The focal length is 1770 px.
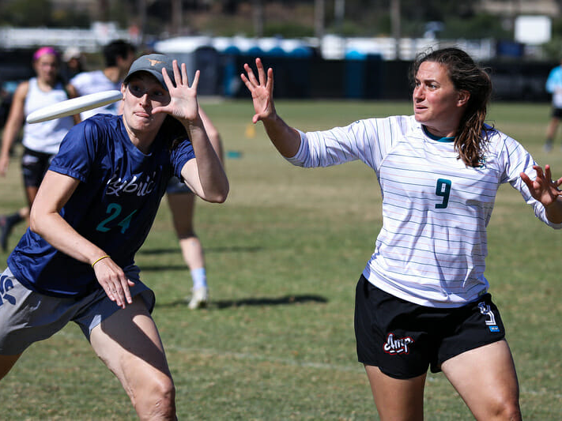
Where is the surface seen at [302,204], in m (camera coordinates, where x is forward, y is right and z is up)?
(30.25, 0.36, 0.09)

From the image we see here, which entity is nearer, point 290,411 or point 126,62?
point 290,411

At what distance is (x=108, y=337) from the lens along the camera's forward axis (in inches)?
317

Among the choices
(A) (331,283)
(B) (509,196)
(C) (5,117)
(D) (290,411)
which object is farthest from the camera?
(C) (5,117)

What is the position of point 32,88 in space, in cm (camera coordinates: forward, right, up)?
(2029, -285, 139)

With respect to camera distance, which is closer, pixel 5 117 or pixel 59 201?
pixel 59 201

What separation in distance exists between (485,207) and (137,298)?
172cm

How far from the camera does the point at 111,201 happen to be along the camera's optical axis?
811 centimetres

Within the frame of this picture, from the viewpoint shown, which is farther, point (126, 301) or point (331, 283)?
point (331, 283)

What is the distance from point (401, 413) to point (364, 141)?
1276 mm

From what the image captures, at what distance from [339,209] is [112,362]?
21366 millimetres

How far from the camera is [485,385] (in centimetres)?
756

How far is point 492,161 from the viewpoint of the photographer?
8.05 metres

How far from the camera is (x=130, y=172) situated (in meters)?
8.11

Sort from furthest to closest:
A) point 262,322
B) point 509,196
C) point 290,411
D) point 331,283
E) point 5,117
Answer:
point 5,117 → point 509,196 → point 331,283 → point 262,322 → point 290,411

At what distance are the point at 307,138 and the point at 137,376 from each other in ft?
4.45

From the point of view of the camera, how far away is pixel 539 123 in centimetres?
7251

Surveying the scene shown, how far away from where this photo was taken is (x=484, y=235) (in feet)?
26.7

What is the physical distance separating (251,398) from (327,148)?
359cm

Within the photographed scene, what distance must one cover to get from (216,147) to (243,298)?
2750 mm

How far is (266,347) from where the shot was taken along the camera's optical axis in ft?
45.5

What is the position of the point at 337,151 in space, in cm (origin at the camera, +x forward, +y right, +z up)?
(831, 27, 28)

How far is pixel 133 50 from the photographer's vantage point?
59.5ft
